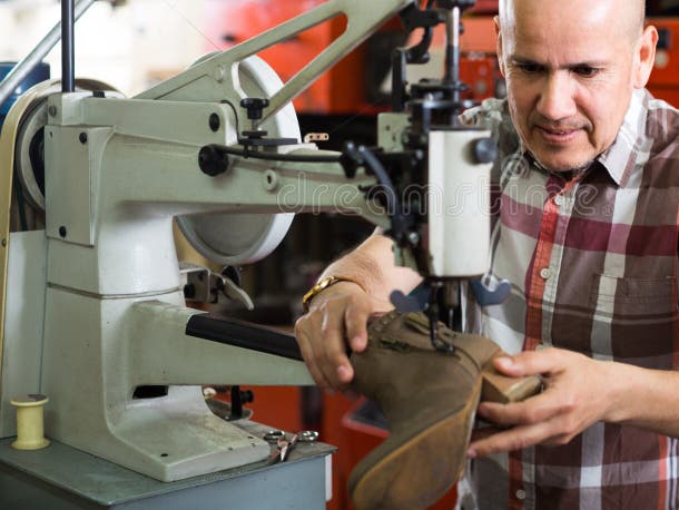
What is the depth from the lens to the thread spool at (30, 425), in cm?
138.1
